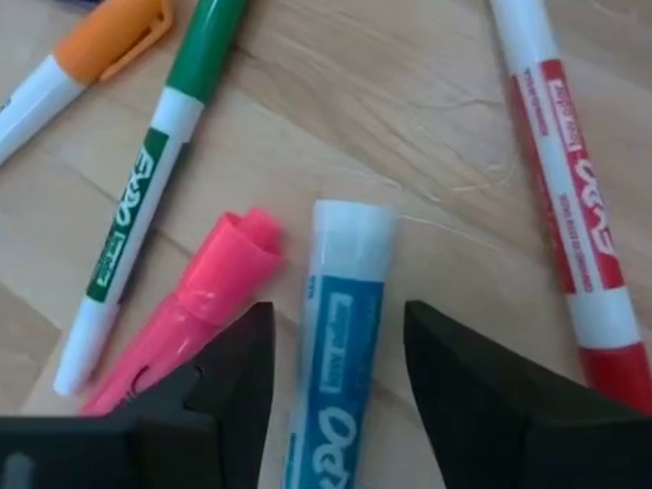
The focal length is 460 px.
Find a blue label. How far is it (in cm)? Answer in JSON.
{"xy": [339, 333], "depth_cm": 9.6}
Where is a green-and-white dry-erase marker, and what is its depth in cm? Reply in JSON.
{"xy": [148, 180], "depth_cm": 11.8}
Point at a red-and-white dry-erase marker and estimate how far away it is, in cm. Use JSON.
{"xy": [561, 180], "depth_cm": 9.4}
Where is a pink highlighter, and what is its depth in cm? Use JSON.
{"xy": [188, 321], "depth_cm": 11.0}
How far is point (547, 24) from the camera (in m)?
0.10
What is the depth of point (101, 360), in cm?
13.2
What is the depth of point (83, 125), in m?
0.14
